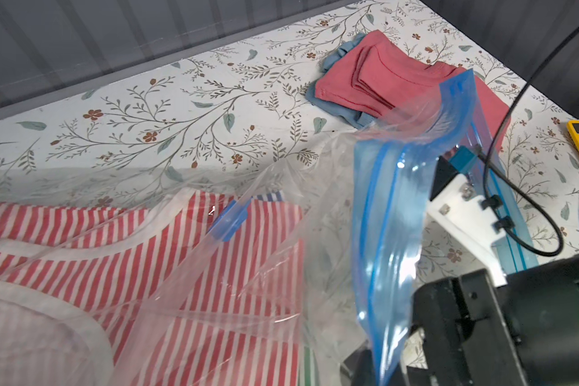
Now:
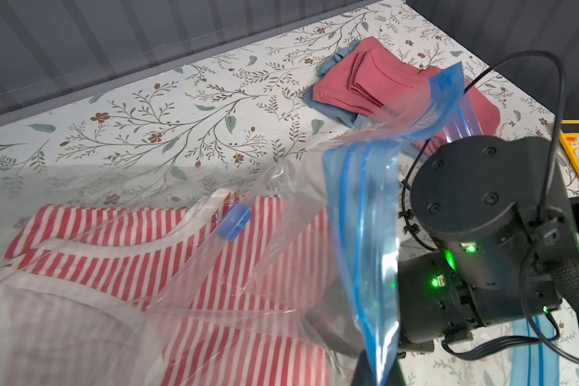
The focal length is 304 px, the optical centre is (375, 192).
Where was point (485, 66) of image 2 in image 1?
[496, 62]
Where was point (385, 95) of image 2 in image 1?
[392, 93]
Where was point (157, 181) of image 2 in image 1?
[152, 183]
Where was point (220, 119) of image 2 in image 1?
[219, 117]
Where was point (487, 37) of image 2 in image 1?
[497, 30]
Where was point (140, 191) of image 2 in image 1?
[133, 193]
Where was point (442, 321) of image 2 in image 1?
moved
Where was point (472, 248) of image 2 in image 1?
moved
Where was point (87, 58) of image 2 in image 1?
[79, 51]
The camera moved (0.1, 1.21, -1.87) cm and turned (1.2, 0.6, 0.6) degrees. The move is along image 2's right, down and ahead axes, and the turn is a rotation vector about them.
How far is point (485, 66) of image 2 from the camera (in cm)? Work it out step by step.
Match in image 1: (496, 62)
Lens distortion: small, but non-square pixels can throw off triangulation
Depth ≈ 61.0 cm
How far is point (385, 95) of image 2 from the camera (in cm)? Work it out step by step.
Match in image 1: (392, 93)
Lens distortion: small, but non-square pixels can throw off triangulation
Depth ≈ 47.2 cm
